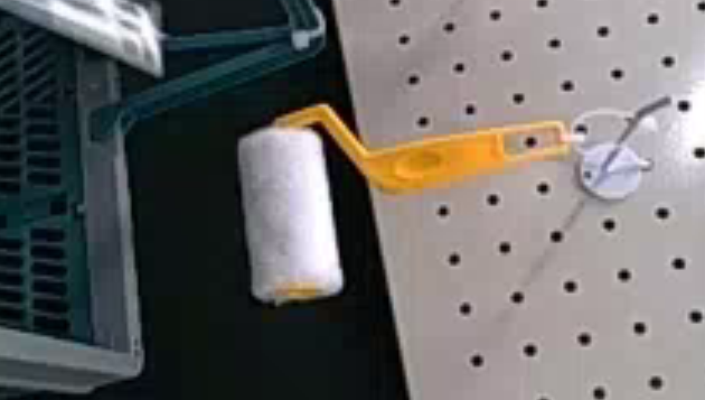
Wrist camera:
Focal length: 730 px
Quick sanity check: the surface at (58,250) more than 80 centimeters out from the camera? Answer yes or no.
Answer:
No
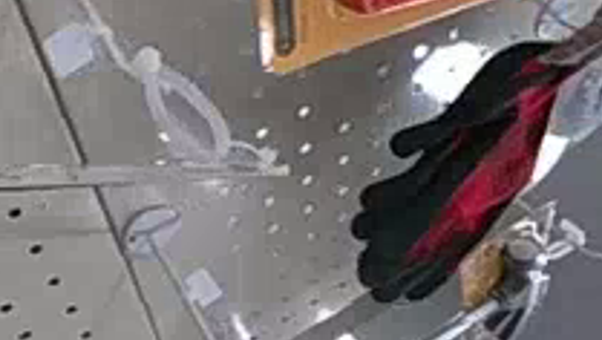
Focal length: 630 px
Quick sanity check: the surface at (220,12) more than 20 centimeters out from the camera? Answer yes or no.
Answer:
Yes
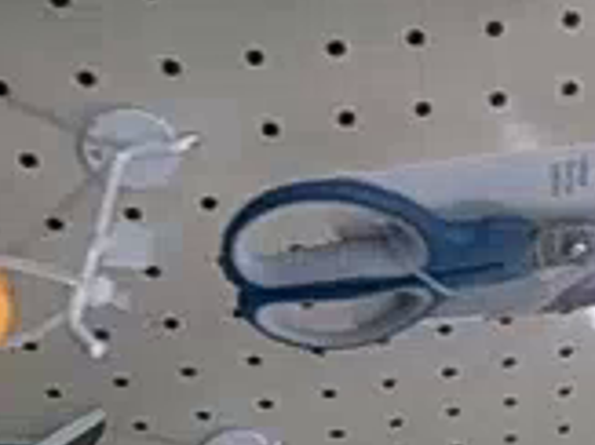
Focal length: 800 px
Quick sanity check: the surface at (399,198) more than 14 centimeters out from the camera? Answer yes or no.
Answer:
Yes
